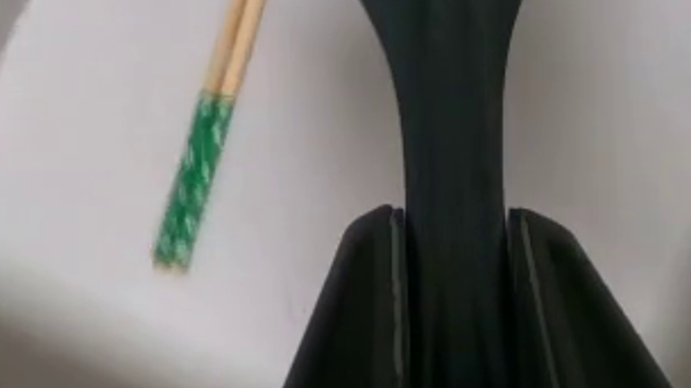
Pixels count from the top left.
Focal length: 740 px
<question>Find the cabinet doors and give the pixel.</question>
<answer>no cabinet doors in this image</answer>
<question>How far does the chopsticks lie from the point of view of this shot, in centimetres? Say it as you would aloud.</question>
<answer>thirty-three centimetres</answer>
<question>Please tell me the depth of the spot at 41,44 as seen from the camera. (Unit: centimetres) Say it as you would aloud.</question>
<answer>thirty-three centimetres</answer>
